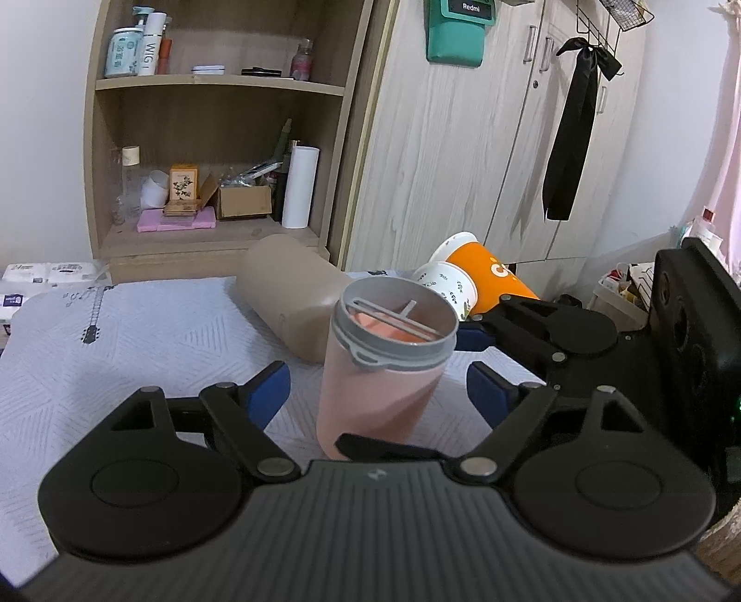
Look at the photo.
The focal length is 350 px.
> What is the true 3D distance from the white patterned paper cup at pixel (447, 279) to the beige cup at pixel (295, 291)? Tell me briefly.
Estimated: 15.4 cm.
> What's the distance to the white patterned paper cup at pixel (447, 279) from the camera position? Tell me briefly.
33.7 cm, roughly.
